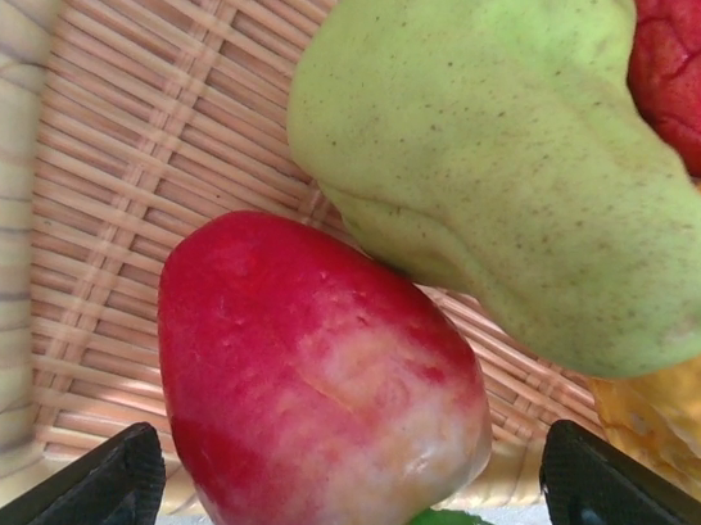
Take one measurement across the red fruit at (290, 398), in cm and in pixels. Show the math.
True size ≈ 5.6 cm
Edges: (170, 422), (476, 363)
Size in the image = √((476 − 170)² + (422 − 363)²) = 312 px
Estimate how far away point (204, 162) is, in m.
0.112
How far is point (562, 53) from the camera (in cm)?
7.0
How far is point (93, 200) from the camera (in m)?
0.103
